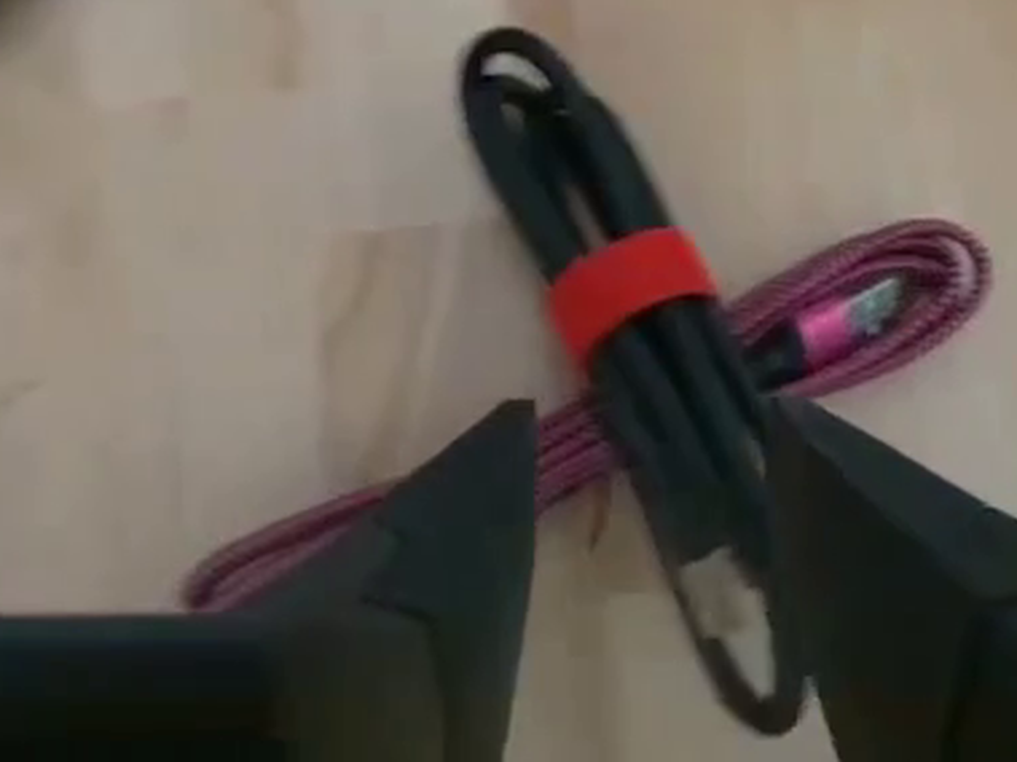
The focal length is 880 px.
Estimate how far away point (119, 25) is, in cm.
18.8
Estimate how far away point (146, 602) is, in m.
0.166
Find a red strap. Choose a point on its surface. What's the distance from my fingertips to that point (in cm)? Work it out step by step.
Where the fingertips would meet: pixel (660, 433), depth ≈ 10.9 cm
Red strap: pixel (639, 275), depth ≈ 14.5 cm
Forward = object depth − fingertip depth = 14.5 − 10.9 = 3.6 cm
Right of the fingertips ≈ 0.0 cm
Down from the fingertips ≈ -2.0 cm
Distance = √(forward² + right² + down²) = √(3.6² + 0.0² + (-2.0)²) = 4.1 cm
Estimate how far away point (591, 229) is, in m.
0.157
